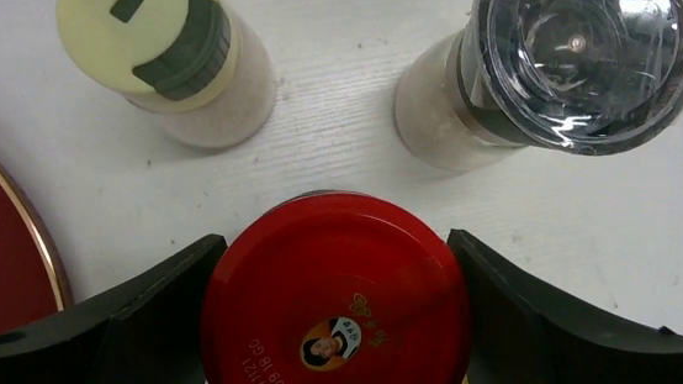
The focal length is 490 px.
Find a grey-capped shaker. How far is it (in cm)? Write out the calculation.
Position in the image: (584, 29)
Endpoints: (476, 0), (647, 141)
Size in the image = sqrt((647 - 476)**2 + (141 - 0)**2) = 222 px
Actual size ~ 5.9 cm
Distance from the camera = focal length * actual size / size in the image = 490 * 5.9 / 222 = 13.0 cm
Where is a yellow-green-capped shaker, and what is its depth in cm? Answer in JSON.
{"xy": [142, 16], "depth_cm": 13.9}
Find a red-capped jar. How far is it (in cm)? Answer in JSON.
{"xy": [334, 343], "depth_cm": 10.8}
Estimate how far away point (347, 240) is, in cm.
10.8
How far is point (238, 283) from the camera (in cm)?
10.7
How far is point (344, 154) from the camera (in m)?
0.250
